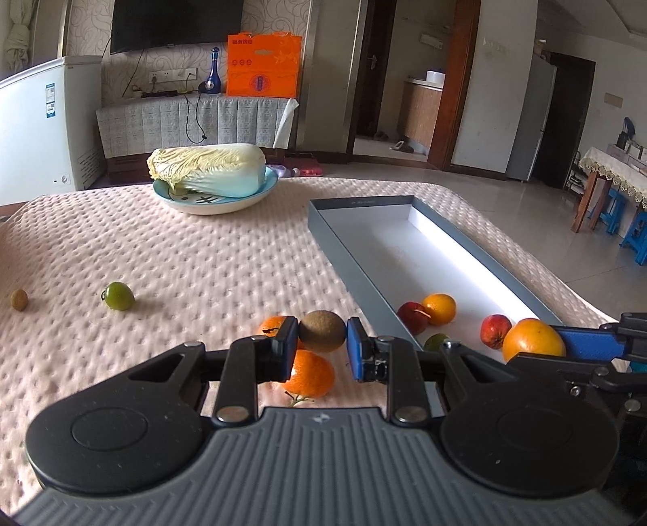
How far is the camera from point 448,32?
274.8 centimetres

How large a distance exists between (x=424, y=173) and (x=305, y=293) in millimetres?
2426

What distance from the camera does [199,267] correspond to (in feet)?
1.026

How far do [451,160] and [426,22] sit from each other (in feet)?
6.230

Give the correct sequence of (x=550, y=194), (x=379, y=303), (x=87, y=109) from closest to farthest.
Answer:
(x=379, y=303) < (x=87, y=109) < (x=550, y=194)

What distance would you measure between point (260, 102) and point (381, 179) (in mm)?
1049

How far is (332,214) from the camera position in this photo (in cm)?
40.6

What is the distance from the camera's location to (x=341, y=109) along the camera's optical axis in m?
2.023

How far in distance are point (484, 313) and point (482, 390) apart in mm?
275

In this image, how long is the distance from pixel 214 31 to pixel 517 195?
2888 millimetres

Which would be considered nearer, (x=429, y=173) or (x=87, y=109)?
(x=87, y=109)

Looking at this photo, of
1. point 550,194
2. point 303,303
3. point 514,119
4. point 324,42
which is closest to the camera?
point 303,303

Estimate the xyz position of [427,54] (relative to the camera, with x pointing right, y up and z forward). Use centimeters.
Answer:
(125.4, 240.1, 290.1)

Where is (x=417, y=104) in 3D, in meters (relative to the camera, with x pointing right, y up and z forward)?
(1.051, 1.651, 2.946)

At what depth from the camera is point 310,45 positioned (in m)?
1.700

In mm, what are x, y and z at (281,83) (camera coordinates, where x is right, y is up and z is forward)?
(-231, 944, 1481)

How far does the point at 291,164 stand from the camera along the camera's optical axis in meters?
1.876

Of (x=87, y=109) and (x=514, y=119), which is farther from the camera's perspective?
(x=514, y=119)

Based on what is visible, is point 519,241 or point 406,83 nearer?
point 519,241

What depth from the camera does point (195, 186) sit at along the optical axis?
426 millimetres

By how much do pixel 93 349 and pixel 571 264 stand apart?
2270 millimetres

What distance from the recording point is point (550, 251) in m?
1.605

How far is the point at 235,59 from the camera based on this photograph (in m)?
1.346
